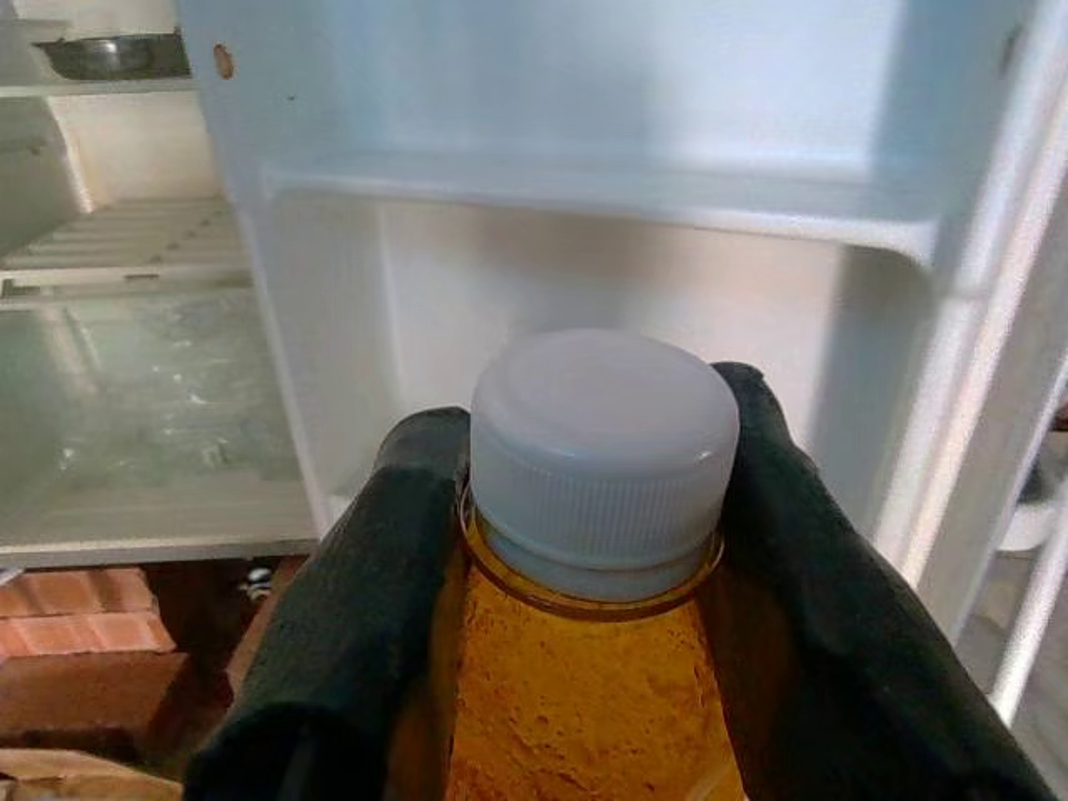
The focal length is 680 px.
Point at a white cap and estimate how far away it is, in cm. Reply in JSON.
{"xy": [603, 441], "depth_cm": 6.3}
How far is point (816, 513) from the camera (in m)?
0.07
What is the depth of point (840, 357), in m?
0.30
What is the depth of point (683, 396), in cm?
7.1
